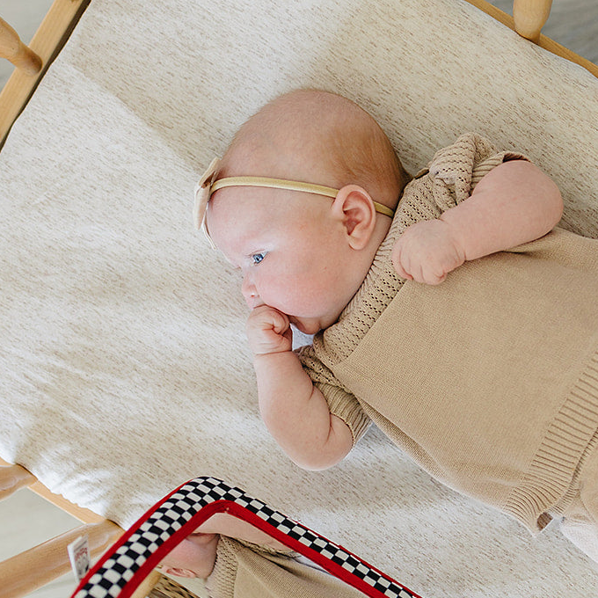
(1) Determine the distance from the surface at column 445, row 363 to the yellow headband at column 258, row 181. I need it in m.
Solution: 0.180
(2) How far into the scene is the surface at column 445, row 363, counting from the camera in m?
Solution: 0.814
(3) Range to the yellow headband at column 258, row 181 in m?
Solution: 0.796
